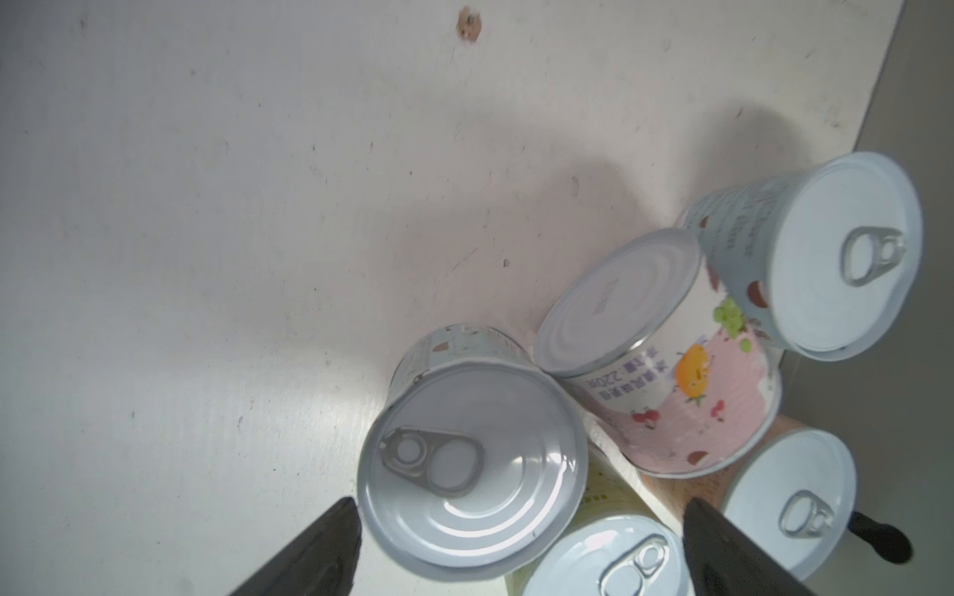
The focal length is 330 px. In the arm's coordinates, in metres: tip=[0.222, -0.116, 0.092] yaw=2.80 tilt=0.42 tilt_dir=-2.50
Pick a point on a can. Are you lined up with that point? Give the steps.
Can: at (472, 466)
Where the gripper would land: (497, 484)
Gap right in the picture: about -0.008 m
Gap up in the picture: about 0.007 m
Picture right, in the arm's axes = (cos(yaw), sin(yaw)) = (cos(2.80), sin(2.80)) = (-0.942, 0.335)
Picture up, in the arm's axes = (-sin(yaw), cos(yaw)) = (-0.335, -0.942)
Move = gap right * picture right + gap up * picture up = -0.008 * (-0.942, 0.335) + 0.007 * (-0.335, -0.942) = (0.005, -0.009) m
New position = tip + move = (0.222, -0.116) + (0.005, -0.009) = (0.227, -0.125) m
Distance to move = sqrt(0.005^2 + (-0.009)^2) = 0.010 m
Lined up (within 0.02 m)? 0.010 < 0.02, so yes
